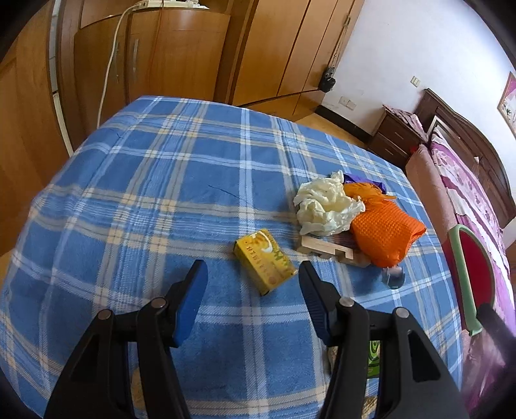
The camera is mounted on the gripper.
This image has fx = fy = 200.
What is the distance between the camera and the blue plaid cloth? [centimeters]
I'd say 16.0 cm.

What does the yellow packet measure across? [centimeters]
2.7 cm wide.

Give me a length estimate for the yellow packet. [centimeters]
Best guess, 4.0 cm.

